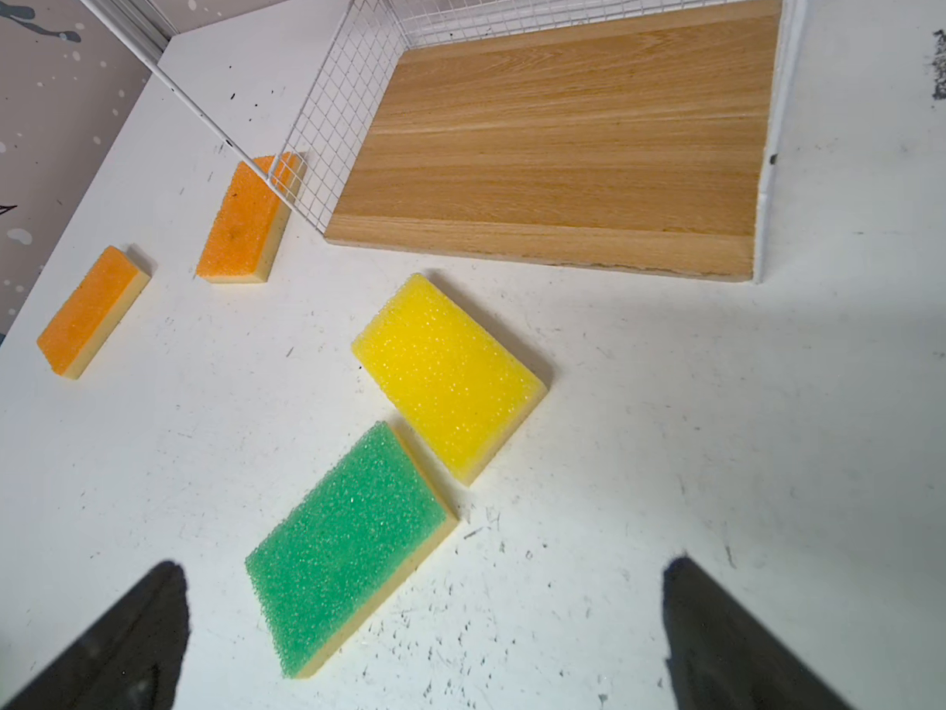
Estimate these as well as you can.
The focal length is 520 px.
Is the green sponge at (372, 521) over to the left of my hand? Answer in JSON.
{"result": true}
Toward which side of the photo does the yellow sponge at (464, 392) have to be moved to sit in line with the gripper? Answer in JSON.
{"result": "left"}
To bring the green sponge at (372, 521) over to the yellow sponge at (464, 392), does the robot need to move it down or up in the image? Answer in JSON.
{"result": "up"}
